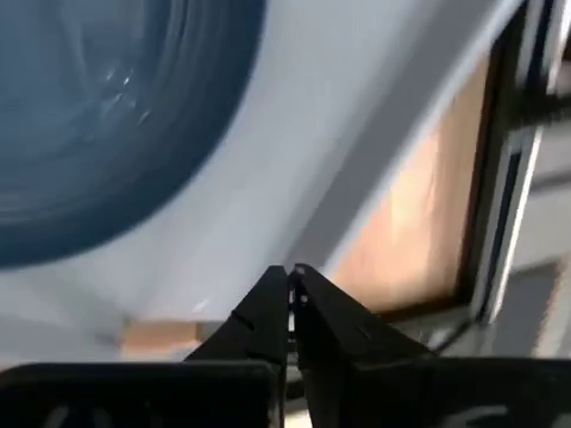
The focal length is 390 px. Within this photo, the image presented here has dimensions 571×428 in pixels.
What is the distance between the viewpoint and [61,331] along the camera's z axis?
0.742ft

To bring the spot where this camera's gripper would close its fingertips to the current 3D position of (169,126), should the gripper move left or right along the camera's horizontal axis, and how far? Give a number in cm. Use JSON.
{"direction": "left", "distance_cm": 5.7}

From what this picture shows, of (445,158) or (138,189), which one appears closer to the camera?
(138,189)

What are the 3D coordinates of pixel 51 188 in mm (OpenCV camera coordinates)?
(-116, -13, 182)

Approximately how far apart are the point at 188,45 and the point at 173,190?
0.219 ft

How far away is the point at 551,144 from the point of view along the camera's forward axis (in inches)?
10.39

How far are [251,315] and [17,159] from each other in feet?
0.548

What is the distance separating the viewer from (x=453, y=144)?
0.238m

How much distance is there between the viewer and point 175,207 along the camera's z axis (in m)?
0.212

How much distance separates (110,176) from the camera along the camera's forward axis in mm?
184

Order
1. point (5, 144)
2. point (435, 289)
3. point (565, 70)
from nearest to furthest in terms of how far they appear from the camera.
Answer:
point (5, 144) → point (565, 70) → point (435, 289)

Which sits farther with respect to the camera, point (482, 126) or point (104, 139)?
point (482, 126)

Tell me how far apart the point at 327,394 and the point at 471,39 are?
0.182 metres

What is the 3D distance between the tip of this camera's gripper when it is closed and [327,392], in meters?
0.042

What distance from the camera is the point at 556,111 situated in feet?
0.668

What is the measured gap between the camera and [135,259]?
0.729 feet

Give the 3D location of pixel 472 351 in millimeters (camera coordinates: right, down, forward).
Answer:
(151, 112, 324)

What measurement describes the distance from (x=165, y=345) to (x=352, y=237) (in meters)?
0.144

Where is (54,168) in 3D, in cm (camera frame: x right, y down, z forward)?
(-11.4, -2.3, 18.0)

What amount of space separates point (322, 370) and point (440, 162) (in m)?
0.202

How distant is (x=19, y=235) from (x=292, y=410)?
0.806 ft

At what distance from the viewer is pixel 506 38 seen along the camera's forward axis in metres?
0.202

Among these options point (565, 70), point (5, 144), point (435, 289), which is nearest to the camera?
point (5, 144)

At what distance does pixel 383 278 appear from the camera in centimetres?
28.4

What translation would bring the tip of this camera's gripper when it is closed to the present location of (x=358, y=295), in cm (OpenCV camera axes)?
(5.1, 4.0, 17.6)

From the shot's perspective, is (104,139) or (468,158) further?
(468,158)

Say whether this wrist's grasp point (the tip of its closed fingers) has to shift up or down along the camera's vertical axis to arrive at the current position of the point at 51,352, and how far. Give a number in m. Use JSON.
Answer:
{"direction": "down", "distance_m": 0.065}
